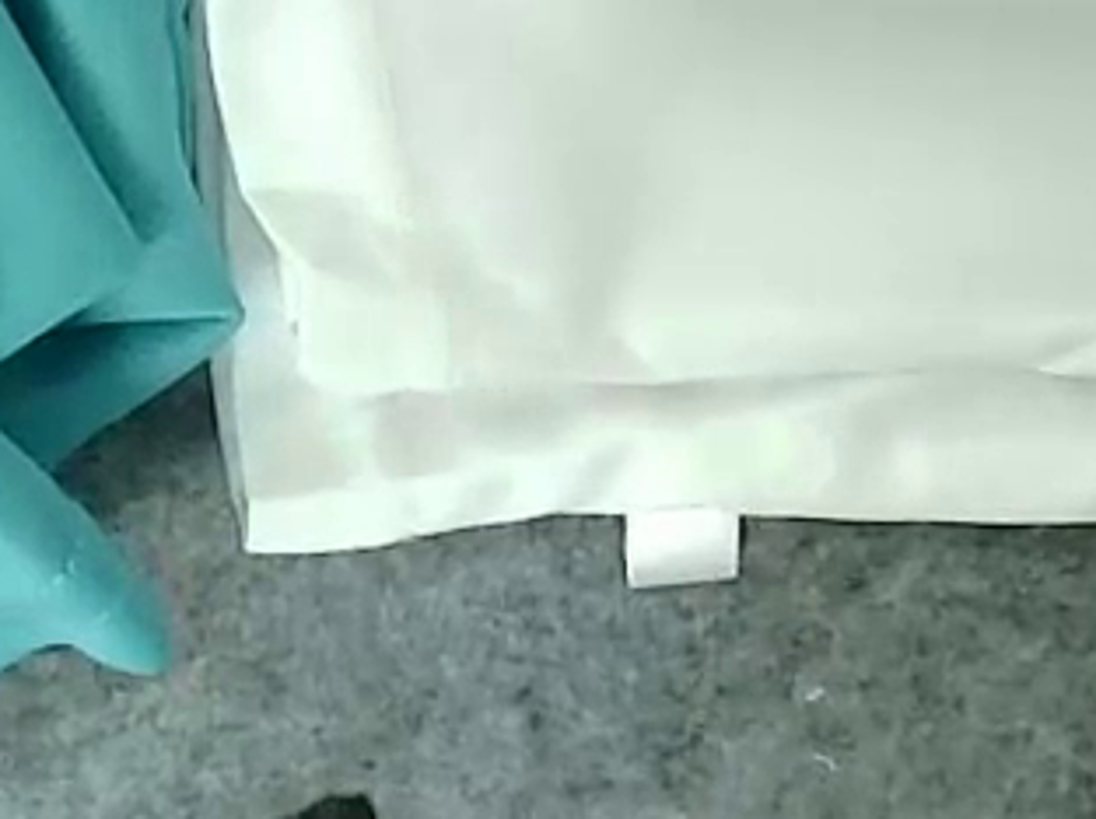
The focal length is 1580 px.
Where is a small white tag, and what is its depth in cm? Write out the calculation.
Location: (677, 551)
Edges: (625, 547), (737, 547)
Span in the image = 737 − 625 = 112 px
Actual span ≈ 1.4 cm
Depth = focal length × actual span ÷ span in the image = 1580 × 1.4 ÷ 112 = 19.8 cm
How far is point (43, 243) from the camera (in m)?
0.146
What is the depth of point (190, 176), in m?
0.162
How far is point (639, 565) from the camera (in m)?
0.196
